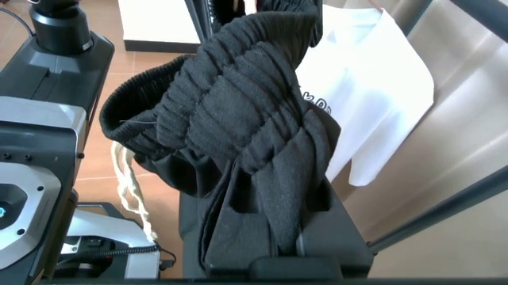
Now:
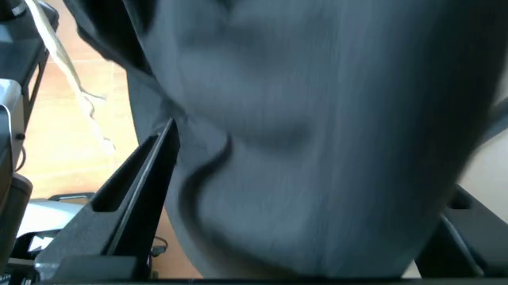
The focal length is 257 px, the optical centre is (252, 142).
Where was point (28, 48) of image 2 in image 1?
[92, 79]
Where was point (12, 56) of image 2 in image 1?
[79, 86]
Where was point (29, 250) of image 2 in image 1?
hidden
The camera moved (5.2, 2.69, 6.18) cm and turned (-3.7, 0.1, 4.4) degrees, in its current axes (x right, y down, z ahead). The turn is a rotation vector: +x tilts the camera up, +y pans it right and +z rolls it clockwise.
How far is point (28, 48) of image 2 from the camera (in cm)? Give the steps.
In image 1: (92, 79)
Lens distortion: small
Without the rotation = (92, 79) rotated by (3.7, -0.1, -4.4) degrees = (84, 74)
Disparity in x = 84 - 28 = 56 px
Pixels from centre = 84 - 252 = -168 px
Depth = (focal length × move right - pixels from centre × move ahead) / disparity = (257 × 5.2 - (-168) × 6.18) / 56 = (1336.4 - (-1038.24)) / 56 = 2374.64 / 56 = 42.4 cm
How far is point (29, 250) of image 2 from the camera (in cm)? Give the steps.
In image 1: hidden, so can't triangulate
Estimated depth ≈ 81.6 cm
